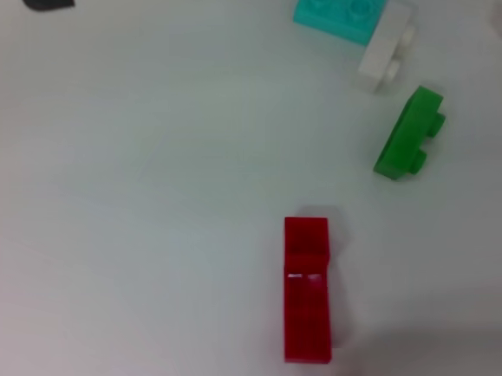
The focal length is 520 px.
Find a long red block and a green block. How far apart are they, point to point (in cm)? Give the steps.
Long red block: pixel (306, 289), depth ~ 18.2 cm
Green block: pixel (410, 132), depth ~ 19.0 cm
Difference across the image ~ 6.7 cm
Depth difference = 19.0 - 18.2 = 0.8 cm
Straight-line distance = sqrt(difference across the image**2 + depth difference**2) = sqrt(6.7**2 + 0.8**2) = 6.7 cm
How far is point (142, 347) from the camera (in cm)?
19.0
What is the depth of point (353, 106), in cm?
20.7
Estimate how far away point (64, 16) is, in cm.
22.3
